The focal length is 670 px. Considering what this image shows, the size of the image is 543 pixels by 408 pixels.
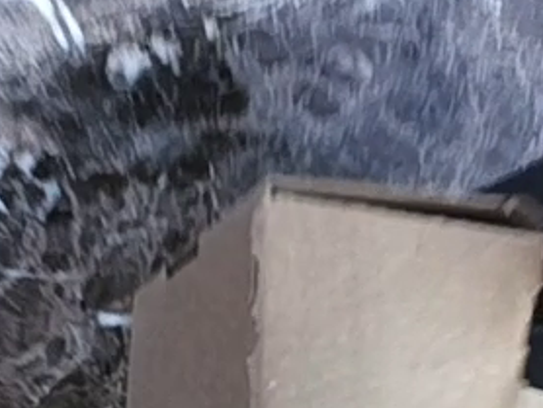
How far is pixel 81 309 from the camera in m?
0.185

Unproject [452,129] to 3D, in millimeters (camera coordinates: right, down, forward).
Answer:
(74, -31, 270)

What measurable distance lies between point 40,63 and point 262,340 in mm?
136

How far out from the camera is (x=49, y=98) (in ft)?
0.647

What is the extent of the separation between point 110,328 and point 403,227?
0.101 m

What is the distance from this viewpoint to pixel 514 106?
0.293 meters

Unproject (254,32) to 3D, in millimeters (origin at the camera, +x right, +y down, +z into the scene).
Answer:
(-6, -62, 238)

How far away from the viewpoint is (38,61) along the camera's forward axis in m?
0.199

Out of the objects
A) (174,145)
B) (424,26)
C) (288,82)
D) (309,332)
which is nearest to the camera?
(309,332)

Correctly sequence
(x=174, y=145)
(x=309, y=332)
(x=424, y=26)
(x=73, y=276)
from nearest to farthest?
(x=309, y=332) < (x=73, y=276) < (x=174, y=145) < (x=424, y=26)

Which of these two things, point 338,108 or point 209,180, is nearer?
point 209,180

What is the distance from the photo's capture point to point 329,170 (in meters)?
0.236

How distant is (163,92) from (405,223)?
117mm

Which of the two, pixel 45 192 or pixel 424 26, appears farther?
pixel 424 26

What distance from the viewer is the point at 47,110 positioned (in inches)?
7.72

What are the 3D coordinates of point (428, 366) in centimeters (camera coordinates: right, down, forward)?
(2.9, 3.0, 11.9)

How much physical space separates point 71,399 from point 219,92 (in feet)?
0.363

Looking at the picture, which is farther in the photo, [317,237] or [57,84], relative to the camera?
[57,84]

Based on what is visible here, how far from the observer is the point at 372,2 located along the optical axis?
0.270m

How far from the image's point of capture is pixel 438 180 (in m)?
0.258

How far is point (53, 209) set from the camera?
0.619ft

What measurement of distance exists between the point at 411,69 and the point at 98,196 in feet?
0.462

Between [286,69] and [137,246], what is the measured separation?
8.7cm
